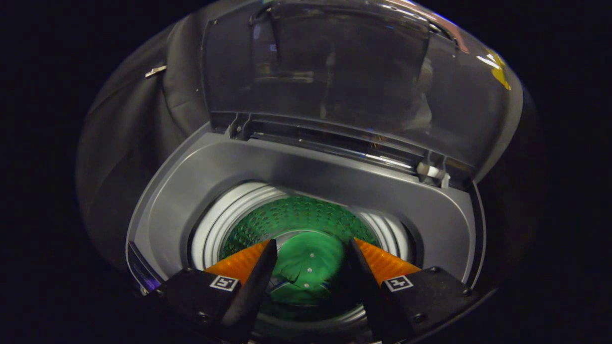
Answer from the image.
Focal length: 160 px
Measured from the camera, the farther of the surface at column 200, row 98 and the surface at column 412, row 275 is the surface at column 200, row 98.
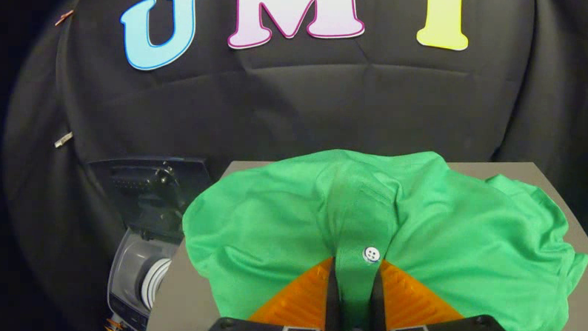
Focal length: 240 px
Measured from the camera, the farther of the green shirt near column 455, row 241 and the surface at column 552, row 141 is the surface at column 552, row 141.
